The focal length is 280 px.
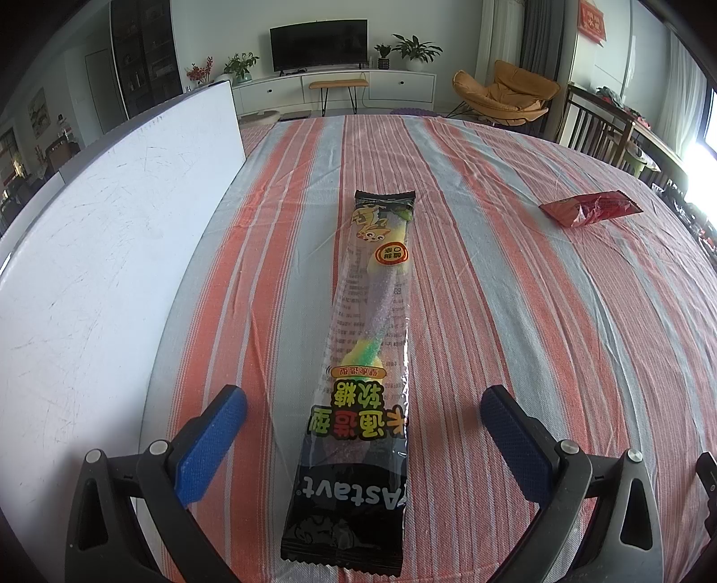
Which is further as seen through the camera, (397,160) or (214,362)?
(397,160)

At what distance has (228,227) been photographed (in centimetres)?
18.2

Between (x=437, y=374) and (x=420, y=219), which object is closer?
(x=437, y=374)

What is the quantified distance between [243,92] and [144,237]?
2720 mm

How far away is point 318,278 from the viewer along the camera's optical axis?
152 millimetres

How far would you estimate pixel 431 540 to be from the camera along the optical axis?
76mm

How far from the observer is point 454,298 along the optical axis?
5.64 inches

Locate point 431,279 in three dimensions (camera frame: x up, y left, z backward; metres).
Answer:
(0.016, -0.039, -0.151)

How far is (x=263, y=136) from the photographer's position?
1.006 ft

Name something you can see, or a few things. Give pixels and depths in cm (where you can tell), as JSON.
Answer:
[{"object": "large white board-like box", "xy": [103, 251]}, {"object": "red snack bag", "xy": [589, 209], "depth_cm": 17.2}, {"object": "striped tablecloth", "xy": [516, 292], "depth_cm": 14.6}]

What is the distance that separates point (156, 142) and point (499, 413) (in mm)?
217

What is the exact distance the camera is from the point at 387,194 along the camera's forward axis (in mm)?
204

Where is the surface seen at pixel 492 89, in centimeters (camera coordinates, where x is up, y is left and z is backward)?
(169.8, -100.4, -145.2)

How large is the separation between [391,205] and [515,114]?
1779 mm

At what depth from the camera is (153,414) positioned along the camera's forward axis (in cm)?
10.2

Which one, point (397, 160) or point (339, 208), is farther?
point (397, 160)

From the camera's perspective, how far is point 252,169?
241 mm
